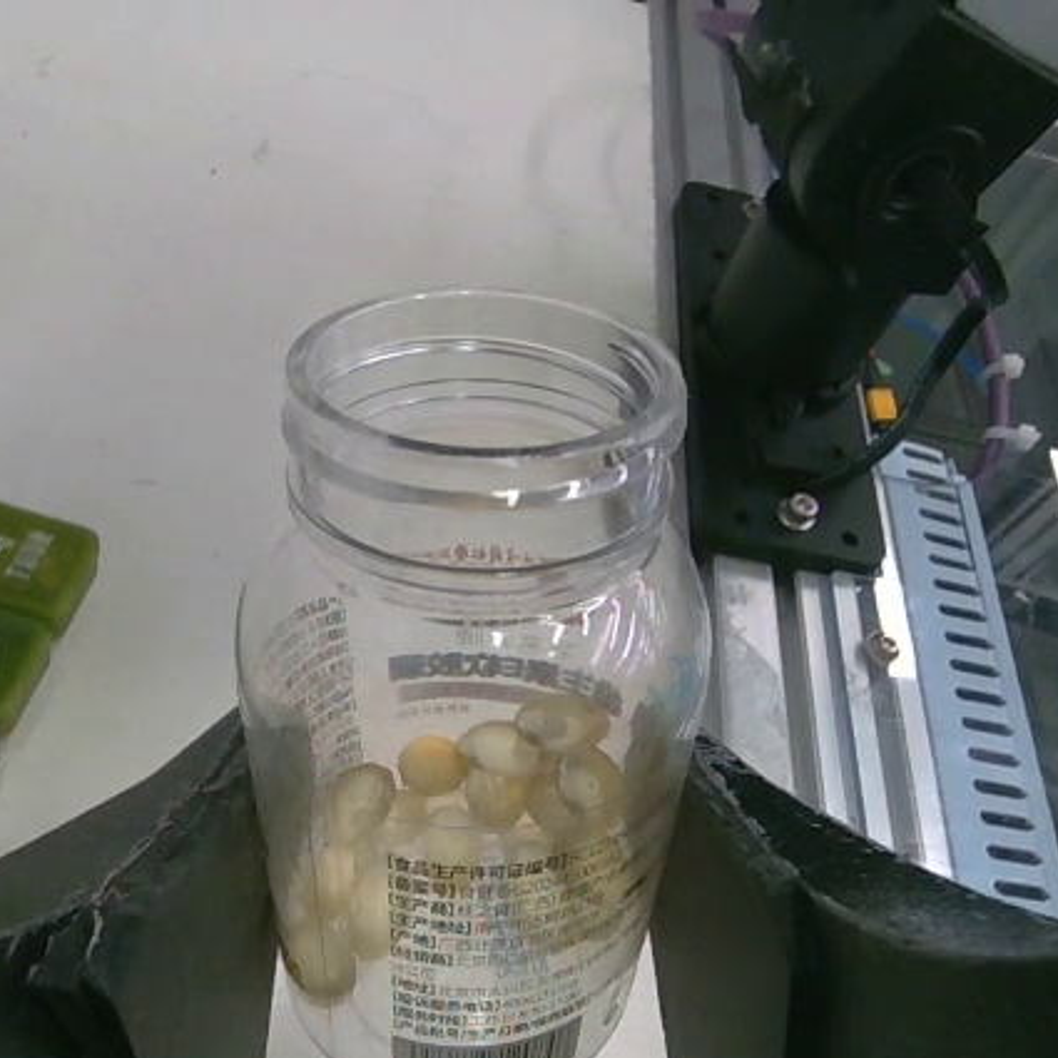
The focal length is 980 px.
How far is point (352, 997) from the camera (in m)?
0.112
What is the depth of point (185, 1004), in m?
0.091
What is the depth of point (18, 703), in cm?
23.5
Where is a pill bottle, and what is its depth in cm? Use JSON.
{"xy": [476, 641], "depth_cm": 8.6}
